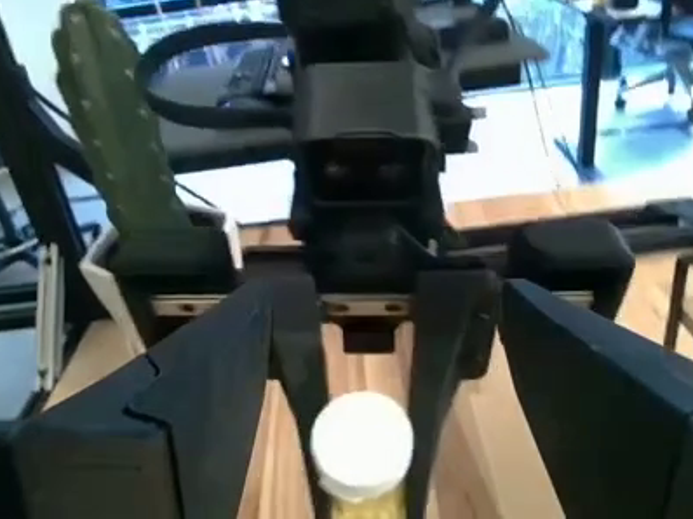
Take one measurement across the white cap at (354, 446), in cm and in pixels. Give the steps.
True size ≈ 2.6 cm
Edge pixels: (312, 446), (411, 446)
Apparent size = 411 - 312 = 99 px
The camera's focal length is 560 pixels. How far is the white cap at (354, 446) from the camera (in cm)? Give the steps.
Distance from the camera = focal length · true size / apparent size = 560 · 2.6 / 99 = 14.7 cm
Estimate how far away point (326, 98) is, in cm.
21.6
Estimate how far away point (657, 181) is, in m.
0.78
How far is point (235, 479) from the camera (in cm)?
8.3
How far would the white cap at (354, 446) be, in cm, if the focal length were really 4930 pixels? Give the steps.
Distance from the camera = focal length · true size / apparent size = 4930 · 2.6 / 99 = 129.5 cm
